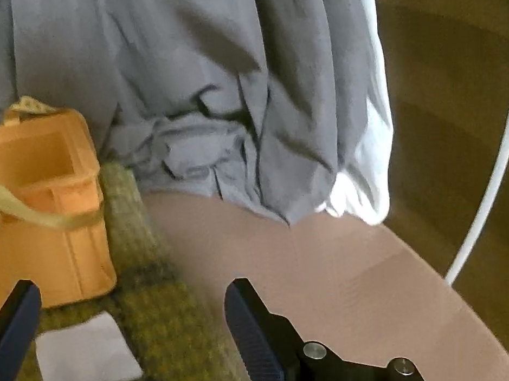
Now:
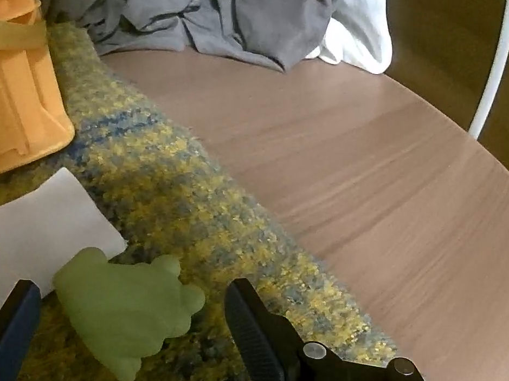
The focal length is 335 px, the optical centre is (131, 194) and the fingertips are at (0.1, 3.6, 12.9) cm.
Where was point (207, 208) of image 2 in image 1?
[200, 354]
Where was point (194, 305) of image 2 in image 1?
out of view
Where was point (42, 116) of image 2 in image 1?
[94, 269]
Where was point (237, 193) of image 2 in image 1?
[222, 345]
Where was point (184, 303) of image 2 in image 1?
out of view
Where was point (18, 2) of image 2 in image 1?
[86, 195]
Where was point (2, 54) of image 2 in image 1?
[71, 230]
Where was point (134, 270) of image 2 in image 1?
out of view
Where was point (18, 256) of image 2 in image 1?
[69, 370]
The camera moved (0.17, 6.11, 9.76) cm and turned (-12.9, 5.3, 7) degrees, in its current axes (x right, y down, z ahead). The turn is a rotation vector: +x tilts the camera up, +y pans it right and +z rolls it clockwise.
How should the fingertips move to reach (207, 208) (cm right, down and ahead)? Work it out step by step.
In image 1: (200, 354)
Lens distortion: too large to triangulate
Depth ≈ 19.2 cm
Right of the camera = (x − centre x) × depth / focal length = (207 − 131) × 19.2 / 335 = 4.4 cm
Down from the camera = (y − centre y) × depth / focal length = (208 − 194) × 19.2 / 335 = 0.8 cm
From the fingertips = (right, down, depth) − fingertips = (4.4, 0.8, 19.2) − (0.1, 3.6, 12.9) = (4.3, -2.8, 6.3) cm
Is that point where the fingertips would close? no
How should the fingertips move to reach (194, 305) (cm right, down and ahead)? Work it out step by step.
In image 1: out of view, so can't triangulate
Depth ≈ 13.1 cm
Right of the camera ≈ 2.6 cm
Down from the camera ≈ 4.6 cm
From the fingertips = (right, down, depth) − fingertips = (2.6, 4.6, 13.1) − (0.1, 3.6, 12.9) = (2.5, 1.0, 0.2) cm
Is that point where the fingertips would close? maybe
